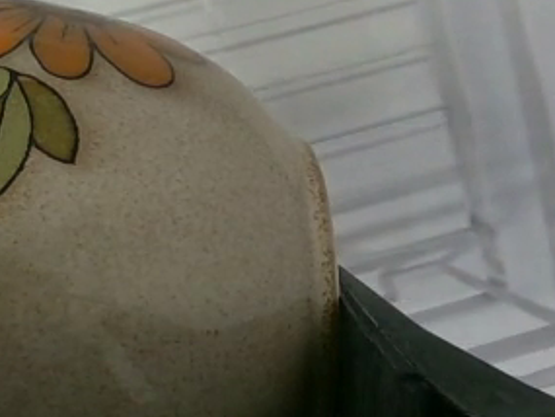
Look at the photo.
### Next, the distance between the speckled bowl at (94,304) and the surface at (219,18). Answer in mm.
263 millimetres

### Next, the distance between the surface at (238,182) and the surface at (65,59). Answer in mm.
34 millimetres

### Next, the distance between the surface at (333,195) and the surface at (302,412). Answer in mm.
248 millimetres

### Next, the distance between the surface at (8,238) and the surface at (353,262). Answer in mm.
284 millimetres

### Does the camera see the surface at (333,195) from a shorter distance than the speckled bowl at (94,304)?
No

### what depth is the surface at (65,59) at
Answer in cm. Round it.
12 centimetres

